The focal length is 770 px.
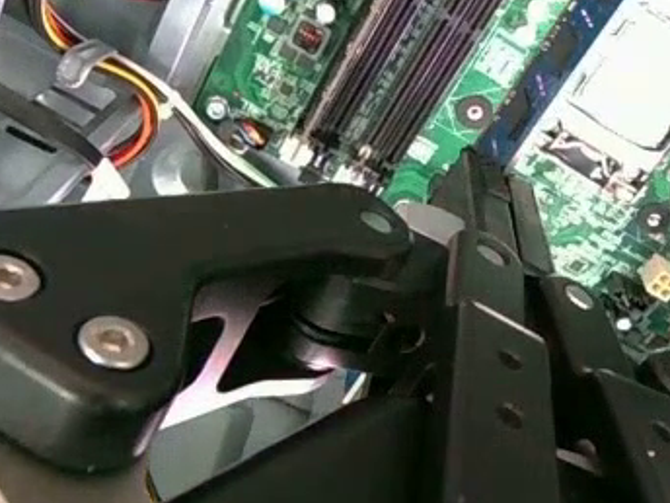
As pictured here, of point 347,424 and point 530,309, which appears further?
point 530,309

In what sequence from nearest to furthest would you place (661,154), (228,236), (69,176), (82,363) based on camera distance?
(82,363) → (228,236) → (69,176) → (661,154)

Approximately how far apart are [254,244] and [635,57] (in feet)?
0.583

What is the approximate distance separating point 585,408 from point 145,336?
55 millimetres

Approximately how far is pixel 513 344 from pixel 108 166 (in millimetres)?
148

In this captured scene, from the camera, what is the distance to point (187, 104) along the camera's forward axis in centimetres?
26.8

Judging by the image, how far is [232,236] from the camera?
0.318 ft

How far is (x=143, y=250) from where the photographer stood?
88 millimetres

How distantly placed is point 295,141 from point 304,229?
0.147 metres

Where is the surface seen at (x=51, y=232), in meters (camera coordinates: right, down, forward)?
(-0.030, -0.002, 0.085)

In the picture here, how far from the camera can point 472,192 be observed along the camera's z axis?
145 mm

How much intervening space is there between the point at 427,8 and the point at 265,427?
18.2 cm

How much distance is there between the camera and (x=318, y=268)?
103mm

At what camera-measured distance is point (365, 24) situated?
9.05 inches

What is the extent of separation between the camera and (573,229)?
26.8cm

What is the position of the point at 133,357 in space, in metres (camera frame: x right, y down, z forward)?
(-0.019, 0.010, 0.075)

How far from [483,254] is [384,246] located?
20mm

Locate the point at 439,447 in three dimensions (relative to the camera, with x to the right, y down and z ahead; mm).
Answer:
(10, 19, 75)

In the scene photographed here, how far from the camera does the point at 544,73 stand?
0.239 metres

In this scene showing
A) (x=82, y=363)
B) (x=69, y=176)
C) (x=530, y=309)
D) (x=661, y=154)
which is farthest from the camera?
(x=661, y=154)

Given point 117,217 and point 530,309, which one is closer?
point 117,217

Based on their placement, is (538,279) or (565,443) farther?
(538,279)

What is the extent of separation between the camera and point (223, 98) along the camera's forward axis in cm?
26.2
